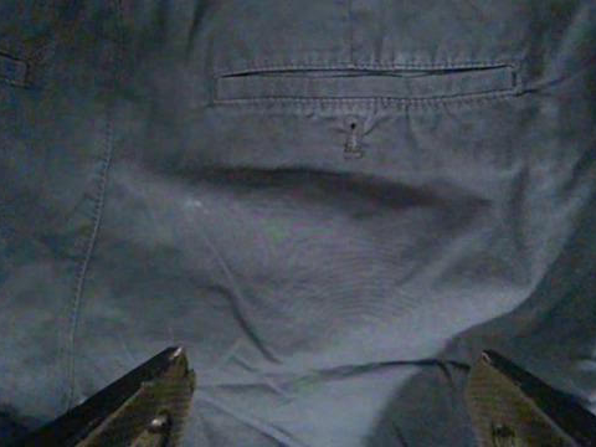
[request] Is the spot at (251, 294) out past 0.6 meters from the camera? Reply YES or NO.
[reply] NO
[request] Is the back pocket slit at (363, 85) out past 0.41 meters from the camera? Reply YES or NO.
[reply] NO
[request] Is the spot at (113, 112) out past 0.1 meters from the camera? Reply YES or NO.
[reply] YES
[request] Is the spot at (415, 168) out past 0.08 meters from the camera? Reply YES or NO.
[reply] YES
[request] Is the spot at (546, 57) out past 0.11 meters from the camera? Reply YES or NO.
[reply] YES
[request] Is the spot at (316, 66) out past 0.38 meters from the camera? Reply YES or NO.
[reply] NO
